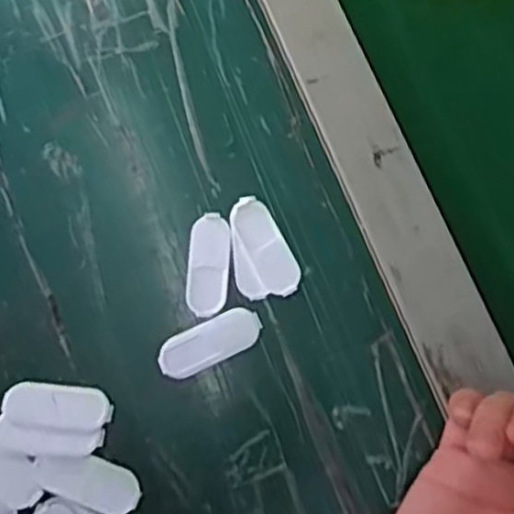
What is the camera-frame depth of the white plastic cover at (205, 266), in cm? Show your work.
Opposite edges: (213, 212), (204, 319)
Real size across the view ≈ 5.3 cm
Size in pixels = √((213 - 204)² + (319 - 212)²) = 107 px
Focal length ≈ 720 px
Distance = focal length · real size / size in pixels = 720 · 5.3 / 107 = 35.7 cm
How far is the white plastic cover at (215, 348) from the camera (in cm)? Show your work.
Opposite edges: (159, 367), (260, 320)
Real size across the view ≈ 5.4 cm
Size in pixels = √((260 - 159)² + (367 - 320)²) = 111 px
Distance = focal length · real size / size in pixels = 720 · 5.4 / 111 = 35.0 cm
